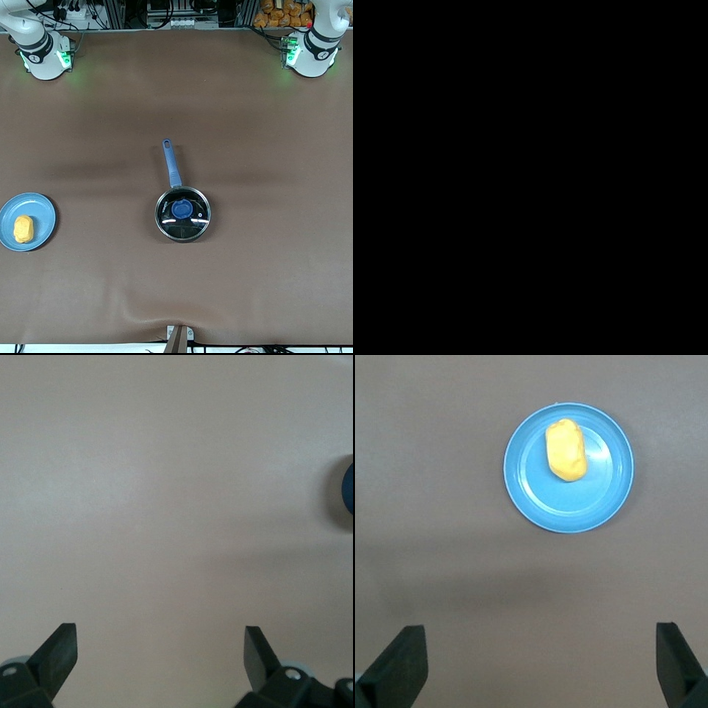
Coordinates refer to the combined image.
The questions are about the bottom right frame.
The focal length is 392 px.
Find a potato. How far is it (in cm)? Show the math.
Location: (566, 450)
Opposite edges: (560, 420), (570, 481)
Span in pixels = sqrt((570 - 560)^2 + (481 - 420)^2) = 62 px
Real span ≈ 9.0 cm
Distance = focal length * real span / span in pixels = 392 * 9.0 / 62 = 56.9 cm
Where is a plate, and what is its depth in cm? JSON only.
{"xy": [600, 498], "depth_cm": 60.2}
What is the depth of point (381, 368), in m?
0.633
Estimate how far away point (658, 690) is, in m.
0.617
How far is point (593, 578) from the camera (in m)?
0.618
